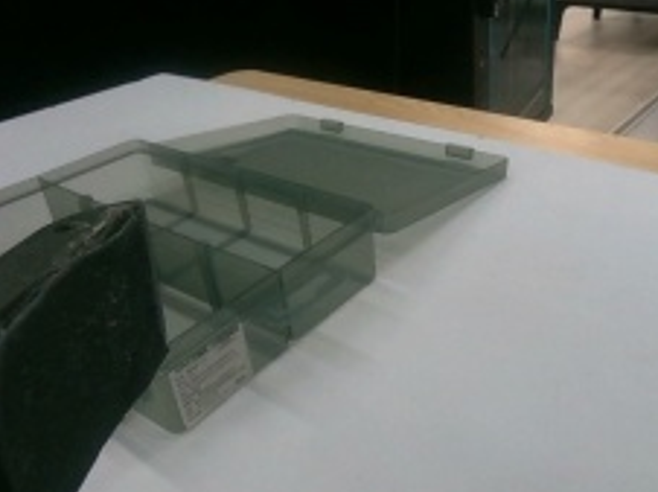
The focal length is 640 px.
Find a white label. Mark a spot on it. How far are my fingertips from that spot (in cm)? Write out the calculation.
Where the fingertips would meet: at (477, 269), depth ≈ 11.2 cm
White label: at (211, 377), depth ≈ 24.3 cm
Ahead = object depth - fingertip depth = 24.3 - 11.2 = 13.1 cm
Right of the fingertips ≈ -9.2 cm
Down from the fingertips ≈ 4.9 cm
Total distance = sqrt(ahead^2 + right^2 + down^2) = sqrt(13.1^2 + (-9.2)^2 + 4.9^2) = 16.7 cm
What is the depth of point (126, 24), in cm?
103.0
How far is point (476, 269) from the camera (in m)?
0.33
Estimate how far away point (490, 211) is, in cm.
38.4
